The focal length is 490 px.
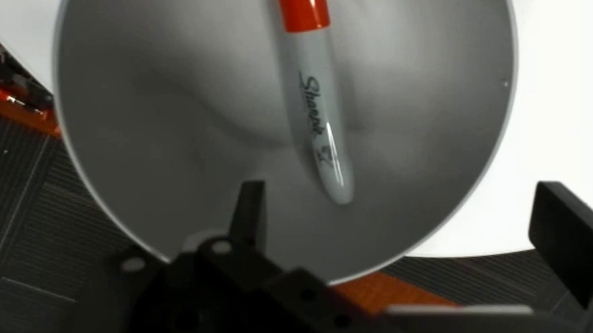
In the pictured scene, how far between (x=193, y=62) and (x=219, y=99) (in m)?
0.023

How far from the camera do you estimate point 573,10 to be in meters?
0.256

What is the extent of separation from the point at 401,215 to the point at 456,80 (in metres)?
0.068

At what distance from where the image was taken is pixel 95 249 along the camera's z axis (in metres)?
1.196

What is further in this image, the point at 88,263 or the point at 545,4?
the point at 88,263

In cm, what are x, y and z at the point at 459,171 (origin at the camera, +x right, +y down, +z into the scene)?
(7.4, 0.2, 22.3)

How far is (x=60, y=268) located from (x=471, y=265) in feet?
3.391

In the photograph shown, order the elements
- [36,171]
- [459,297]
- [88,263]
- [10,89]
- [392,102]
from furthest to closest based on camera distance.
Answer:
[459,297]
[88,263]
[36,171]
[10,89]
[392,102]

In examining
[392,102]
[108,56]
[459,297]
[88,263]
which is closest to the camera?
[108,56]

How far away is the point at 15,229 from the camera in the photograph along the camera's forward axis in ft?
3.759

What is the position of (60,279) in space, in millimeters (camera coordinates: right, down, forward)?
(-573, 274, 1219)

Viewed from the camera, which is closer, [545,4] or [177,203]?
[177,203]

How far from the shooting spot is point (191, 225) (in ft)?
0.745

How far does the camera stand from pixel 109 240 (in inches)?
46.86

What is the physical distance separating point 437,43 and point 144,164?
0.475 feet

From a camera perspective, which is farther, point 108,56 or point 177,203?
point 177,203

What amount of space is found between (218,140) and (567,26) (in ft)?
0.642

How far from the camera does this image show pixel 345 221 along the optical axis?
0.249 m

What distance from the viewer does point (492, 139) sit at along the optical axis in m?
0.208

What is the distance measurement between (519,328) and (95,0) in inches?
5.95

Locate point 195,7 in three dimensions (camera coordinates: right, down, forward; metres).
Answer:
(-0.047, -0.074, 0.225)

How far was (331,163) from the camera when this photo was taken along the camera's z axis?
25.6 cm

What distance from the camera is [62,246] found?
1.181 metres
